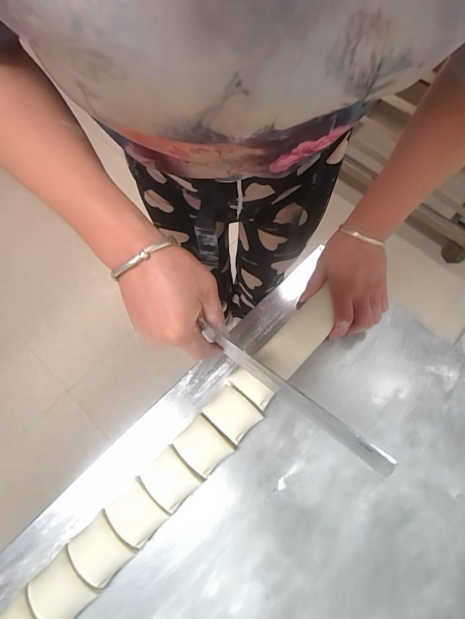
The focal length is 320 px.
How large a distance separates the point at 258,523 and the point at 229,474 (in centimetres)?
5.7

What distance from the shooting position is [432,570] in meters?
0.326

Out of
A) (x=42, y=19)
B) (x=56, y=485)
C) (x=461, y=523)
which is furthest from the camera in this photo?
(x=56, y=485)

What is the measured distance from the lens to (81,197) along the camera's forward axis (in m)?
0.252

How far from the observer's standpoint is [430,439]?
37.5 centimetres

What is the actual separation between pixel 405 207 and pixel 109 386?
106.0cm

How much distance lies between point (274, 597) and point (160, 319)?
0.308m

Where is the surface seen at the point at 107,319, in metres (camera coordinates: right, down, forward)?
(-0.471, 0.039, 1.198)

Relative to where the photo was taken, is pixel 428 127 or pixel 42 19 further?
pixel 428 127

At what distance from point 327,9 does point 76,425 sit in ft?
3.913

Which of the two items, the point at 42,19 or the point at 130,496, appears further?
the point at 130,496

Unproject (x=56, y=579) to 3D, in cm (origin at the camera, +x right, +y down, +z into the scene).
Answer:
(-16.8, 25.7, 30.3)

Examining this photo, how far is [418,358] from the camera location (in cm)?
41.1

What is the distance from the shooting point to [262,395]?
1.193 ft

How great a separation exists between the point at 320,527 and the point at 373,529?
5.6 cm

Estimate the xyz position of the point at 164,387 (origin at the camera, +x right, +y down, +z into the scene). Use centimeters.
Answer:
(-23.5, 27.2, 111.1)

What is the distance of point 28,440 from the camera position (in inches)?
40.57

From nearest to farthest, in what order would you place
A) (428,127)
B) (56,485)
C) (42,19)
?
1. (42,19)
2. (428,127)
3. (56,485)

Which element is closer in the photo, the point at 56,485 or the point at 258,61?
the point at 258,61

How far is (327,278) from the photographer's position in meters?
0.405

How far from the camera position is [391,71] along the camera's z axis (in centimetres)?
14.4

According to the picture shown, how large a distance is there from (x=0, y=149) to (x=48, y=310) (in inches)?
43.43

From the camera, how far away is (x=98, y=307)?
1.211 m
